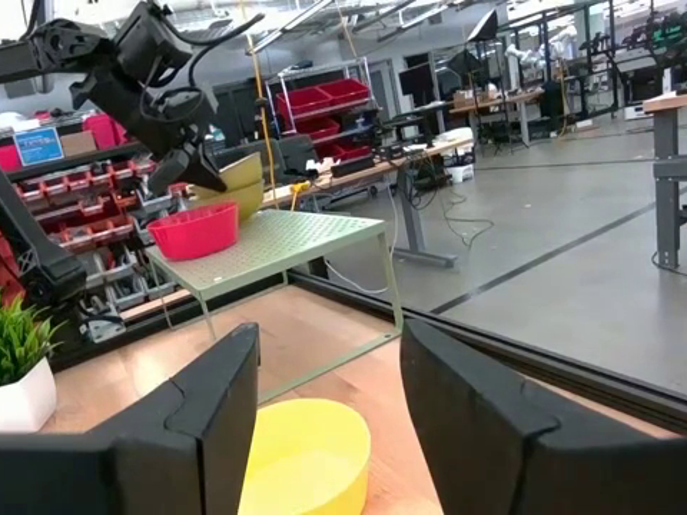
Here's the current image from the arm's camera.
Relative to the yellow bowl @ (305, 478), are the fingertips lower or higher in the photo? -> Higher
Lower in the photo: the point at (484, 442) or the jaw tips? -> The point at (484, 442)
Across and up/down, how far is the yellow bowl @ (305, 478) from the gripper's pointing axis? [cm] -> 0.7 cm right, 22.4 cm down
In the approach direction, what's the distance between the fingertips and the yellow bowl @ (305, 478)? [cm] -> Around 17.3 cm
